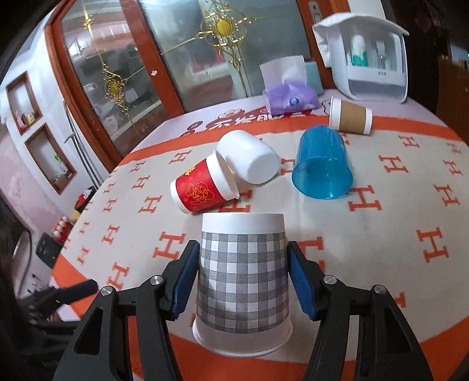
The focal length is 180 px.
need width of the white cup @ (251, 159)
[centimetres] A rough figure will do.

6 cm

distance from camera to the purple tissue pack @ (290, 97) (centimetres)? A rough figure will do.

40 cm

